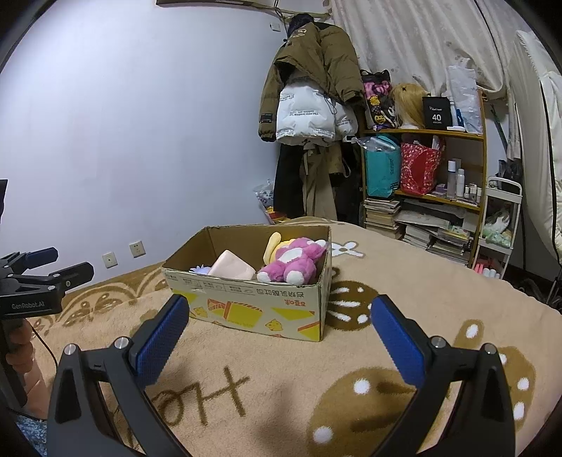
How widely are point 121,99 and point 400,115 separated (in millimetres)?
1572

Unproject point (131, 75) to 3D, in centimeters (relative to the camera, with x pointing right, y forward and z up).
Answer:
(-87.8, 79.7, 93.4)

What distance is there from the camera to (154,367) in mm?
64

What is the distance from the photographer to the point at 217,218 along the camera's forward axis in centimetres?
136.8

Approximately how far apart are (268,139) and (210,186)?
0.465 m

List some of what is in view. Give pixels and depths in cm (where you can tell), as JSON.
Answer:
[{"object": "wooden shelf", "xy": [425, 197], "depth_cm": 88.6}, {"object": "white cart", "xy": [499, 225]}, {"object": "yellow plush", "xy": [272, 244], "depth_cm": 35.4}, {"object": "cardboard box", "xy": [246, 309], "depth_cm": 28.1}, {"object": "purple-white soft toy", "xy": [200, 270]}, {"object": "white jacket", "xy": [309, 116], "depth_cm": 89.8}]

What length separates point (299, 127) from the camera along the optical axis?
90.9 centimetres

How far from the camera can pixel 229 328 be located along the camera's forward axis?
321 millimetres

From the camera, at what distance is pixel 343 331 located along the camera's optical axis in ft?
0.940

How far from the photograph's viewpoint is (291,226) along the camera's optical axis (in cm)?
36.5

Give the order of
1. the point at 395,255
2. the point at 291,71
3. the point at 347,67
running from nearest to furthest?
the point at 395,255 < the point at 347,67 < the point at 291,71

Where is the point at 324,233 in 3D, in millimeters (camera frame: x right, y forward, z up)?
(73, 350, -1)

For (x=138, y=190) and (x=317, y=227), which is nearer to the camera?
(x=317, y=227)

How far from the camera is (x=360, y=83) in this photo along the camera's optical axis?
30.92 inches

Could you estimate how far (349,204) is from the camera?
4.202 ft

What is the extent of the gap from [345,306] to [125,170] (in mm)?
1274

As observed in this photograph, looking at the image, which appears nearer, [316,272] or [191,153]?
[316,272]

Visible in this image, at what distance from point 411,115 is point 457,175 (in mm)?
376
